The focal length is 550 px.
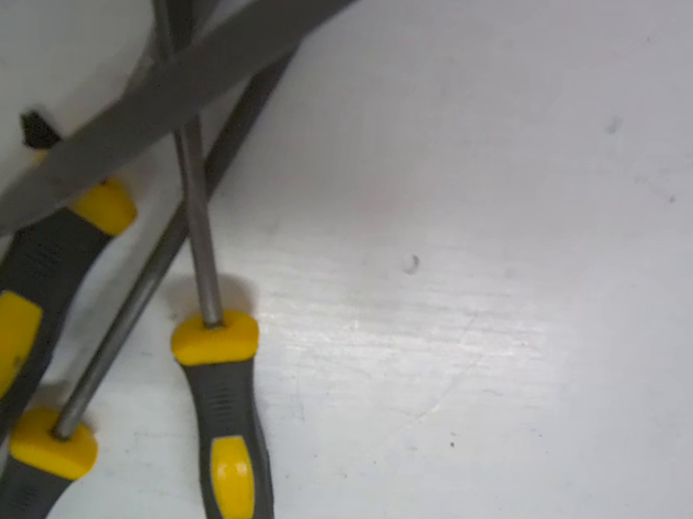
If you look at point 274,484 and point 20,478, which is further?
point 274,484

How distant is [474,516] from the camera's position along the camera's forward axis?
0.149 metres

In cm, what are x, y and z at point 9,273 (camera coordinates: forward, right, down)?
(9.5, -5.7, 0.3)

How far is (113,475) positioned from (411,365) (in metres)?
0.076

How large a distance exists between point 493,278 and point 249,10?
69 mm

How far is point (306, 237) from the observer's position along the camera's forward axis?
0.361ft

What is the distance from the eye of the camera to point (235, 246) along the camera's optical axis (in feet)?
0.358

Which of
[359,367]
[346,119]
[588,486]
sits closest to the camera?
[346,119]

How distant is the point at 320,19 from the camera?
8.2 cm

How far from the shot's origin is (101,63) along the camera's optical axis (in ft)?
0.310

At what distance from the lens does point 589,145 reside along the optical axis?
11.1 cm

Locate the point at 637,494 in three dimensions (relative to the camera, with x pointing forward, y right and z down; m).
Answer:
(0.154, 0.087, 0.066)

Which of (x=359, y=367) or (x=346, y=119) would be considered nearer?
(x=346, y=119)

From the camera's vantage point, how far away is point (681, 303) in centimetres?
12.9

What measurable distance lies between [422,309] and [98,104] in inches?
2.81

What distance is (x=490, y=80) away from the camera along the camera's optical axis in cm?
10.4

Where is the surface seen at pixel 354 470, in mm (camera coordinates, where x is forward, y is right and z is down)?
(136, 2, 51)

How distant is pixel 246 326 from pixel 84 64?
1.94 inches

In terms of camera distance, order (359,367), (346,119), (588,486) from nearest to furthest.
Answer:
(346,119), (359,367), (588,486)

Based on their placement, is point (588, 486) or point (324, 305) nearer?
point (324, 305)

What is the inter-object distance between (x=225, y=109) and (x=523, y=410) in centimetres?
9.6

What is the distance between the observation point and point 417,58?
0.100 metres

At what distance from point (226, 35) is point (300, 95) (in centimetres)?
2.0
